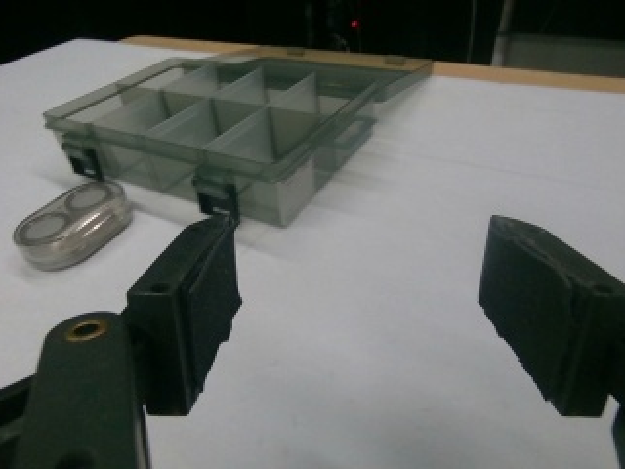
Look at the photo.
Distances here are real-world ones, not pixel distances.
(1) How distant is the spot at [577, 333] from the spot at [579, 237]? Tell me briefly.
Solution: Roughly 0.170 m in a straight line.
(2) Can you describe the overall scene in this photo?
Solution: Two dark gripper fingers reach in from the lower left and right over a table with a white covering. A translucent divided box with black latches sits toward the back, and a small clear rounded container lies to its left. The background beyond the table edge is mostly dark.
(3) How far back from the lens is the case located at [71, 225]? Tell me briefly.
Solution: 0.229 m or so.
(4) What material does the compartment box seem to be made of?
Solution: It seems to be made of translucent plastic.
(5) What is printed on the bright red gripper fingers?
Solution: The gripper fingers aren't bright red; they are black or very dark, with no clear printing visible.
(6) How far into the scene is the spot at [612, 126], counting from the camera? Tell me briefly.
Solution: Roughly 0.299 m from the viewpoint.
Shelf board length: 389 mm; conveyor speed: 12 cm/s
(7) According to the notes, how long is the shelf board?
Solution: 389 mm
